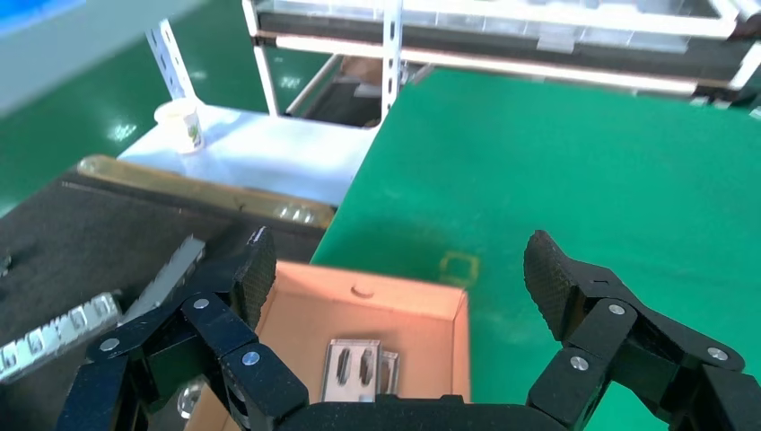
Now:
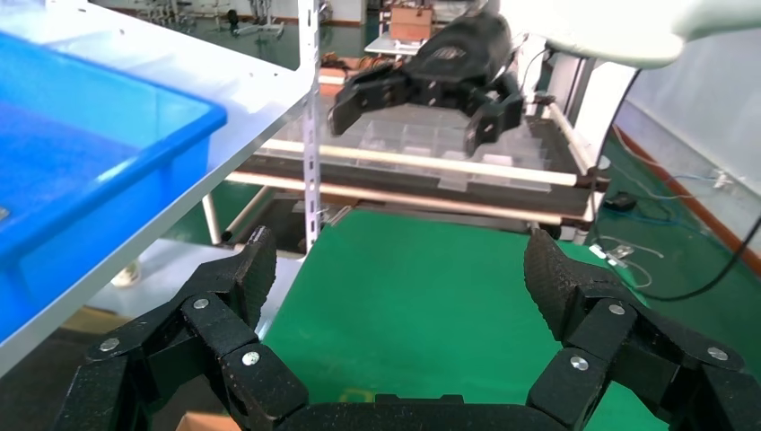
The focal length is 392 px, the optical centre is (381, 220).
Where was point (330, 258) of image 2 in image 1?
[414, 119]
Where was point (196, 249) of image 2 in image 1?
[256, 119]
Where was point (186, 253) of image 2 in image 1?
[246, 123]
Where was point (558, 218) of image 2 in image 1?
[693, 85]
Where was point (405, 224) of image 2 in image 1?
[502, 82]
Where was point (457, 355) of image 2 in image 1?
[582, 224]
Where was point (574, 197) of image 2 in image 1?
[724, 56]
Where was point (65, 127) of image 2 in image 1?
out of view
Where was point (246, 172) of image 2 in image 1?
[307, 36]
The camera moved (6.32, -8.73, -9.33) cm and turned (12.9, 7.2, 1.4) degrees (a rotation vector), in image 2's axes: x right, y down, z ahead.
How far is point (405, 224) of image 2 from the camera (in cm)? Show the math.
Match in image 1: (502, 82)
Lens distortion: small
With the camera's turn undone = (502, 82) rotated by (-12.9, -7.2, -1.4) degrees = (443, 176)
Shift in y = 176 - 224 = -48 px
Pixels from centre = 176 - 220 = -44 px
Depth = (focal length * move down - pixels from centre * move ahead) / shift = (392 * (-8.73) - (-44) * (-9.33)) / (-48) = (-3422.16 - 410.52) / (-48) = -3832.68 / (-48) = 79.8 cm
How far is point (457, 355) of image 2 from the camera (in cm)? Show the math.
Match in image 1: (582, 224)
Lens distortion: small
With the camera's turn undone = (582, 224) rotated by (-12.9, -7.2, -1.4) degrees = (528, 307)
Shift in x = 528 - 457 = 71 px
Pixels from centre = 528 - 381 = 147 px
Depth = (focal length * move right - pixels from centre * move ahead) / shift = (392 * 6.32 - 147 * (-9.33)) / 71 = (2477.44 - (-1371.51)) / 71 = 3848.95 / 71 = 54.2 cm
